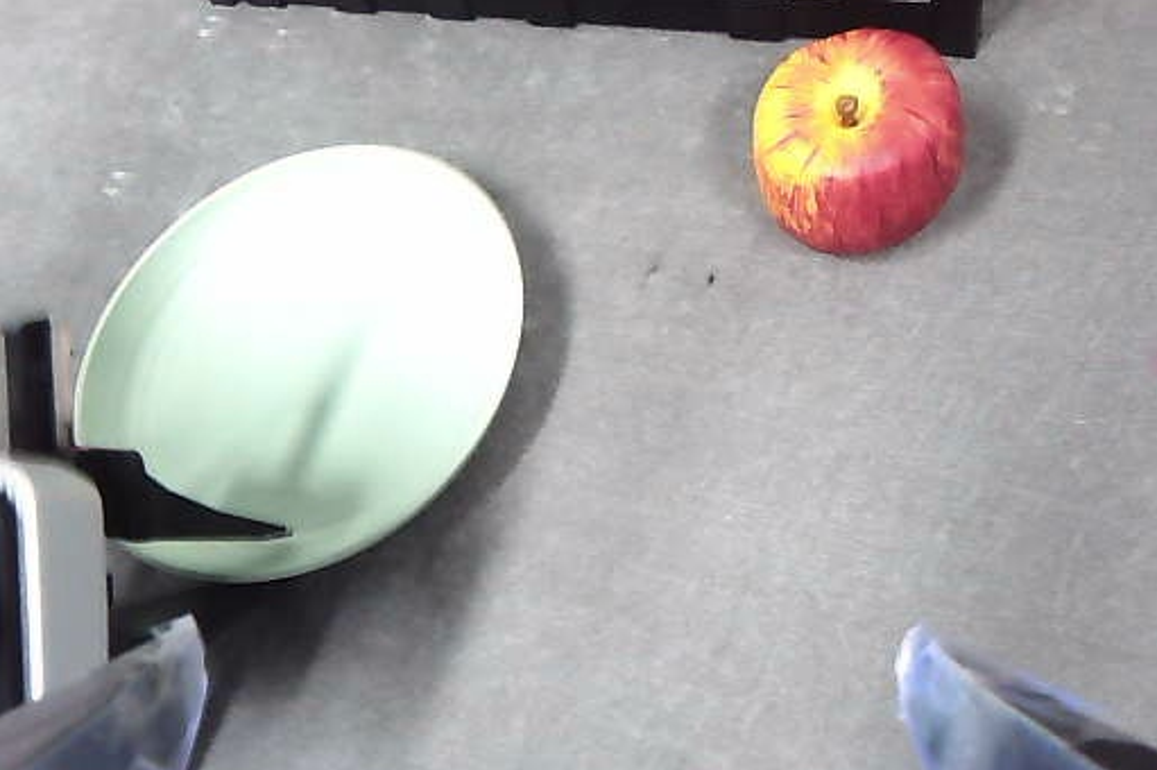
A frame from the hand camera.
How much jaw opening does the apple located at (859, 141) require? Report lengths in meters. Number only.
0.069
camera to the plate located at (318, 329) distance pls
Report lengths in meters. Number only.
0.444
From this vantage point, how far off is the apple located at (859, 141)? Report lengths in meters. Number only.
0.333
